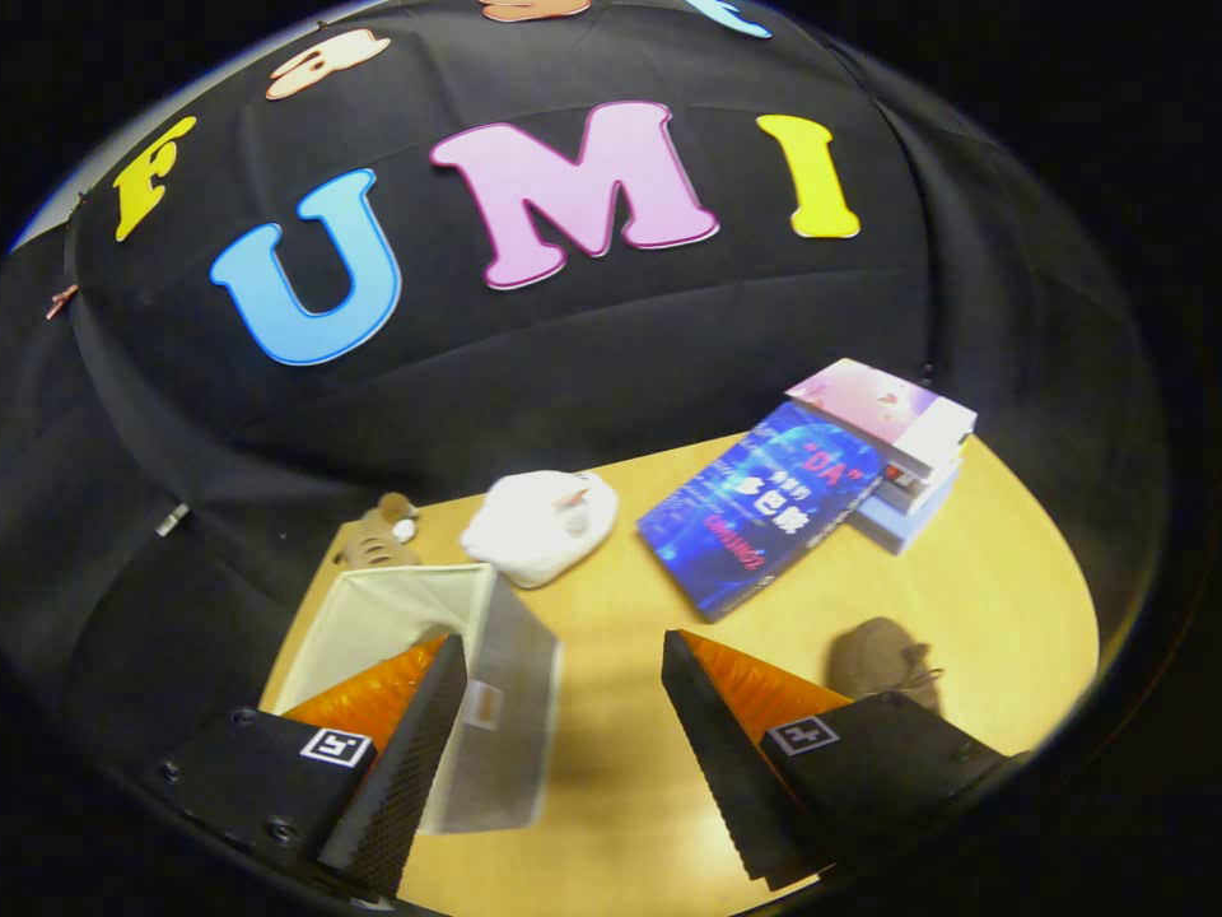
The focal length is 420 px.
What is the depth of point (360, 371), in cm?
60.8
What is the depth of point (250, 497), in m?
0.75
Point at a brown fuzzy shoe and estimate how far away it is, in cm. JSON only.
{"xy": [876, 657], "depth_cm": 24.0}
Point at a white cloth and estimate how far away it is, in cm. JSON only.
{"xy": [536, 530], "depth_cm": 44.3}
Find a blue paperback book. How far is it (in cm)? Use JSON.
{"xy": [774, 494], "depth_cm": 40.5}
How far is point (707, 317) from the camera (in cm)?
58.4
